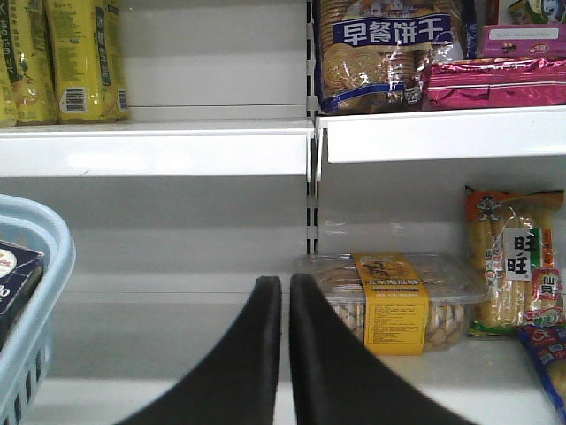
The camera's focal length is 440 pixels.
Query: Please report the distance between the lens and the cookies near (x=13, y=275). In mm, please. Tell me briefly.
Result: That's 266 mm.
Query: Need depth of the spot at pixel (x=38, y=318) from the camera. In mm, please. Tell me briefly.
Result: Roughly 256 mm from the viewpoint.
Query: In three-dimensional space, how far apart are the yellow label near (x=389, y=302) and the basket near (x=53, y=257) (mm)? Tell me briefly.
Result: 356 mm or so.
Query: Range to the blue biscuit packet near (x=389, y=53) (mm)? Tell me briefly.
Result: About 515 mm.
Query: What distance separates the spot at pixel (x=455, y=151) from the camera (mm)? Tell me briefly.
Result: 284 mm.
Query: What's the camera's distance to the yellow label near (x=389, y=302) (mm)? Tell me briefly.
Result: It's roughly 506 mm from the lens.
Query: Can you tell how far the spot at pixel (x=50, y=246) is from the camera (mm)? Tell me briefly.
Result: The camera is 314 mm from the spot at pixel (x=50, y=246).
